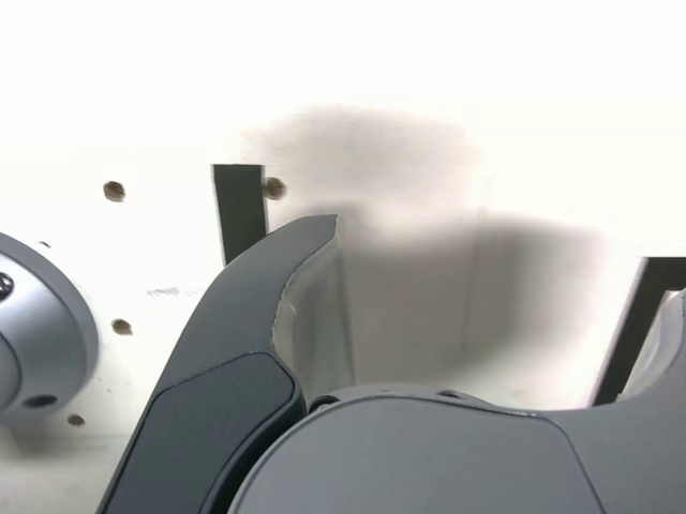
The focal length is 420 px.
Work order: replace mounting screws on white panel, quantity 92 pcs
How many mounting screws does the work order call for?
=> The work order calls for 92 pcs.
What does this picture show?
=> It shows a close view of a grey gripper over a white surface with small holes and dark strips.
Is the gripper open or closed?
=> Open
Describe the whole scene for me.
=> A dark grey robotic gripper reaches in from the bottom of the view over a bright white surface. The surface has several small round holes and two dark strips on it, and blurry shadows fall across the middle. At the left edge there is part of a rounded silver and grey object.
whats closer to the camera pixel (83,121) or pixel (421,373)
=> Measured from the camera, the closer of pixel (83,121) and pixel (421,373) is pixel (83,121).
